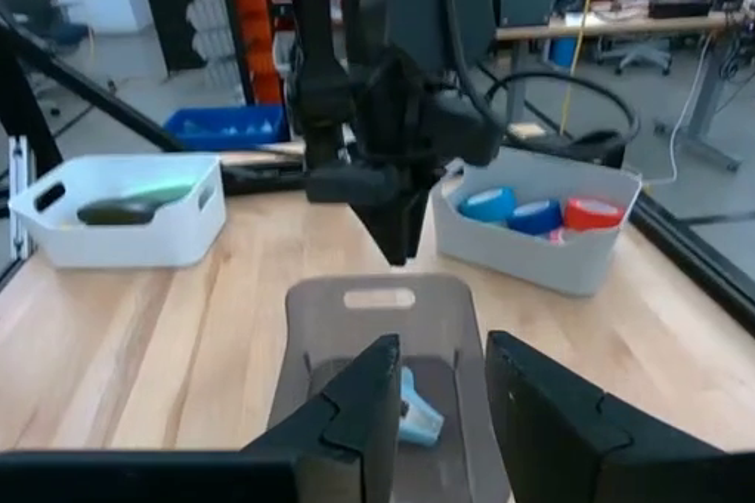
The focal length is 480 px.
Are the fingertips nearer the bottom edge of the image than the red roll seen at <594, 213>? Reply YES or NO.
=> YES.
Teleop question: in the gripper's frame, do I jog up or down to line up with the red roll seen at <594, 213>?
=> Down.
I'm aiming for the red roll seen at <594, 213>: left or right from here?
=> Right.
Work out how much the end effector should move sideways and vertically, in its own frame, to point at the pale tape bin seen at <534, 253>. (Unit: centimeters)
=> 12.4 cm to the right / 9.4 cm down.
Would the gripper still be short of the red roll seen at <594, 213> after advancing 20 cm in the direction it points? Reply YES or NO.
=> YES.
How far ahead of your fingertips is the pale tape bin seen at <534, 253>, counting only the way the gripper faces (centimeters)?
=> 34.3 cm.
